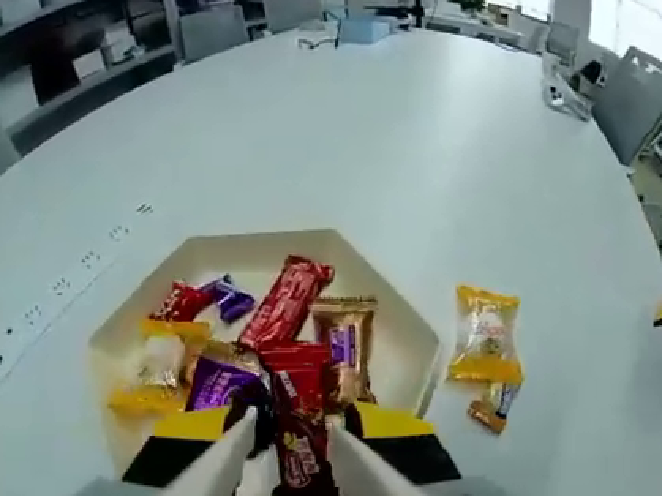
Would you say the spot at (223, 381) lies more than 0.32m from where the camera is?
A) Yes
B) No
-> B
Would you say the white table at pixel (408, 165) lies more than 0.8m from where the camera is?
A) No
B) Yes
-> A
Would you say the tray at pixel (402, 346) lies more than 0.11m from where the camera is?
A) No
B) Yes
-> B
Would you say the dark snack bar at pixel (300, 462) lies more than 0.19m from where the camera is?
A) No
B) Yes
-> A
Would you say the spot at (139, 307) lies more than 0.37m from where the camera is?
A) Yes
B) No
-> B
